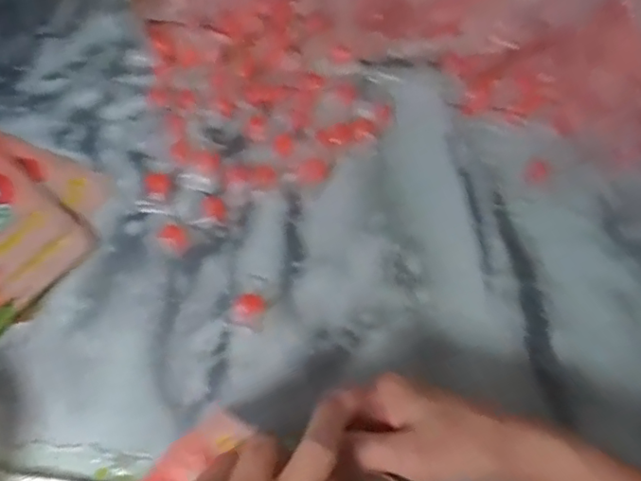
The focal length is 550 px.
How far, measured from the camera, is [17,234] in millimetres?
456

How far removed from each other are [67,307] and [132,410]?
10.5 centimetres

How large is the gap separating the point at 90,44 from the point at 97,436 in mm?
396

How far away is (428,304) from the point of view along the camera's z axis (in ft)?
1.611

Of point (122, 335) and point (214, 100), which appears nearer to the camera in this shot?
point (122, 335)

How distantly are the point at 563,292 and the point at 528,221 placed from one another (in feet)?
0.222

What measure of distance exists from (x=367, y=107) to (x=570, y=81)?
0.172 meters

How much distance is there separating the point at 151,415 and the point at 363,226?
243mm

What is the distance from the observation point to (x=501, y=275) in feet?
1.647

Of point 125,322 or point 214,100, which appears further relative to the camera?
point 214,100

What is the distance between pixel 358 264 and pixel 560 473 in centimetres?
21.8

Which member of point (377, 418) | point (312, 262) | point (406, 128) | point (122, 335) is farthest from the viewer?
point (406, 128)

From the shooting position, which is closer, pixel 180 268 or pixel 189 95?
pixel 180 268

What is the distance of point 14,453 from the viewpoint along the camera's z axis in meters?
0.405

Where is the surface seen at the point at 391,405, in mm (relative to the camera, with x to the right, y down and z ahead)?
(40, 98, 338)

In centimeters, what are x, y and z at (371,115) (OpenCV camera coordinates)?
(4.5, -12.1, 53.6)

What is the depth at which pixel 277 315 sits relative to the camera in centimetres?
46.9

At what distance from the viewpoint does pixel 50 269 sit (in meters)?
0.448

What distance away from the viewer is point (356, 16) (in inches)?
19.51

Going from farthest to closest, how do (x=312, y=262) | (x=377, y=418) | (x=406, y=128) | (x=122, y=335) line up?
(x=406, y=128)
(x=312, y=262)
(x=122, y=335)
(x=377, y=418)

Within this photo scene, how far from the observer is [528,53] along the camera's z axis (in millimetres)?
515

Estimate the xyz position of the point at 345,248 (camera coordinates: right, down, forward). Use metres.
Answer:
(0.018, 0.007, 0.495)

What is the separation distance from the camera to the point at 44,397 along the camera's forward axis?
423mm
